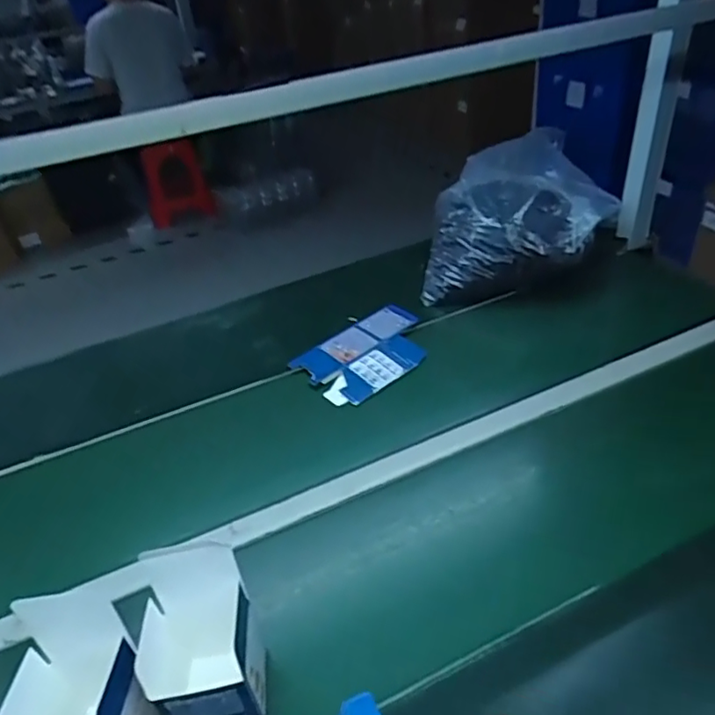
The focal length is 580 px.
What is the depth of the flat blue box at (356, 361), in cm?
99.2
